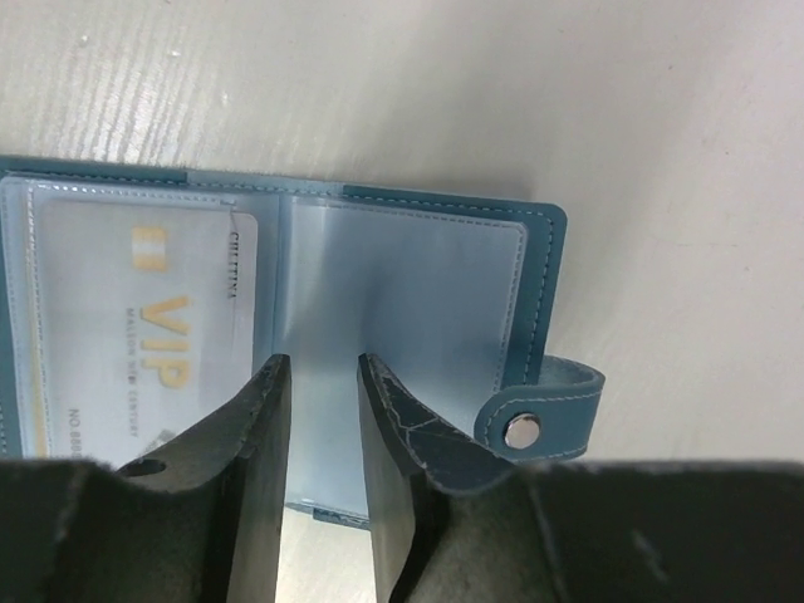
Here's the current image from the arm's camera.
Operator: How far forward until the jaws are level with the pale credit card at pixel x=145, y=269? Answer in cm. A rough figure will do. Just the number.
Robot: 2
Operator: Does the pale credit card lie left or right of the jaws?
Robot: left
